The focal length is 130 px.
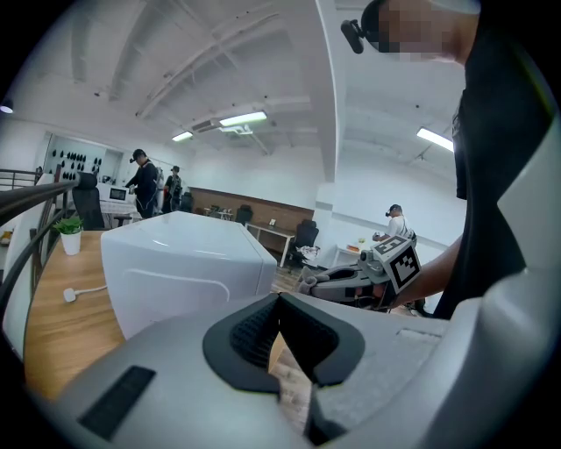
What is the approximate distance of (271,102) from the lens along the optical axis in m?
2.18

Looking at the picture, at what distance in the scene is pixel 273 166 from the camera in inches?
147.65

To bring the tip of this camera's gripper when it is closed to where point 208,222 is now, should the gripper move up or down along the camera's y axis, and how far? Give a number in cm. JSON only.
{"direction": "up", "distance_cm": 6.6}

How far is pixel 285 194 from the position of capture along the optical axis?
3.64 metres

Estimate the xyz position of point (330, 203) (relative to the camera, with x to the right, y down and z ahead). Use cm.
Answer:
(118.6, -51.5, 298.0)

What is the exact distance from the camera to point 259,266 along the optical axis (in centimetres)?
22.4

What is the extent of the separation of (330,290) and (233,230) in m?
0.34

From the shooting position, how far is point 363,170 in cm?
282.2

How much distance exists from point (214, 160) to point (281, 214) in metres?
3.50

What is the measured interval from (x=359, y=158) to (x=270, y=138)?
2512mm

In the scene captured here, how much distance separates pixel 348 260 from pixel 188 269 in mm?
3405

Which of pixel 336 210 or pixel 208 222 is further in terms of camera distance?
pixel 336 210

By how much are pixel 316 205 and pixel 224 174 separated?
3.35m

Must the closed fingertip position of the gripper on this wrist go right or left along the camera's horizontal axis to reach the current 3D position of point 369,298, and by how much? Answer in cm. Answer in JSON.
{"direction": "right", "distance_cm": 14.3}

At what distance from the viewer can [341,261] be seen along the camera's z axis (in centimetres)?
301.3

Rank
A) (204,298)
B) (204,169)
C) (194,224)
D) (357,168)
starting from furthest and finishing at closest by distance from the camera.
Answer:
(204,169) > (357,168) > (194,224) > (204,298)

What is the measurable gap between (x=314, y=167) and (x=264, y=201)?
5.679ft

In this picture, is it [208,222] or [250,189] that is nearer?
[208,222]

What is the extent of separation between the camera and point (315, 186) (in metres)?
3.37

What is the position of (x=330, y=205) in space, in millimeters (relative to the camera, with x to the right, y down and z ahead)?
(1205, -481, 3032)

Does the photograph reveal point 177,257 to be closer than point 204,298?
Yes

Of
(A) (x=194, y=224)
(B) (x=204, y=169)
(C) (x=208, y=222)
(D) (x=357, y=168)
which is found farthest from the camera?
(B) (x=204, y=169)

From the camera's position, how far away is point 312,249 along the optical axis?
2725 millimetres

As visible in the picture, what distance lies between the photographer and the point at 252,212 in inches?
159.44

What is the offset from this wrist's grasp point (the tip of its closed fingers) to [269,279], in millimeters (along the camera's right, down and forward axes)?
(-26, 46, 126)

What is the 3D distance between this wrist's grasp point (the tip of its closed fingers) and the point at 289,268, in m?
2.96

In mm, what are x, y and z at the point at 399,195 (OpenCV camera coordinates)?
(2888, -741, 2520)
